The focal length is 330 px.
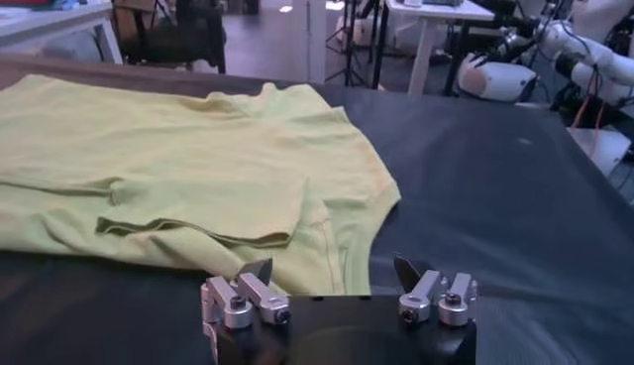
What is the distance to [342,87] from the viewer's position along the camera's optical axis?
56.0cm

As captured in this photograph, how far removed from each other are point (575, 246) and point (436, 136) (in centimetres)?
20.7

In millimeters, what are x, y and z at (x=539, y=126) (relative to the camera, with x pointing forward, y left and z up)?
(485, -332, 92)

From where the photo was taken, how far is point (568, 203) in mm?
347

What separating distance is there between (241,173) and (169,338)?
0.182 metres

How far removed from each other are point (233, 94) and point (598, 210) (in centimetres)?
49.9

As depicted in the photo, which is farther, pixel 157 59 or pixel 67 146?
pixel 157 59

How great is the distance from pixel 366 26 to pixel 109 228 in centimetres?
355.4

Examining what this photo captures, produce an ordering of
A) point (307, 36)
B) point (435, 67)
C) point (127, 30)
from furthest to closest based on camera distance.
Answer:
point (435, 67) → point (127, 30) → point (307, 36)

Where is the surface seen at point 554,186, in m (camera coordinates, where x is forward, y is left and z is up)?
(0.368, -0.269, 0.001)

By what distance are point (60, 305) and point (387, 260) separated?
251 mm

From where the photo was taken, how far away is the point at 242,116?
1.514 feet

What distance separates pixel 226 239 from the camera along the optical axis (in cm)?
27.8

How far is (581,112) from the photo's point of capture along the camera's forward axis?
1488 millimetres

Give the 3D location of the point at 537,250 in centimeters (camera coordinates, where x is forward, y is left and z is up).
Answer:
(29.3, -19.8, -5.7)

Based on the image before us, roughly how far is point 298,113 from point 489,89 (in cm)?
243.6

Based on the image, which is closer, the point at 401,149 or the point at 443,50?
the point at 401,149

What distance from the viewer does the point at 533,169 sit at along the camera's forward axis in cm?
39.6

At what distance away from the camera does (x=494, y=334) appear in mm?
229

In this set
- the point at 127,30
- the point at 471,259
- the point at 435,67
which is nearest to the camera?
the point at 471,259

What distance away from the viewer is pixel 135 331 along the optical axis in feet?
0.725

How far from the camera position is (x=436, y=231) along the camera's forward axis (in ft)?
1.002

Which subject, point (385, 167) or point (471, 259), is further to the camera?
point (385, 167)
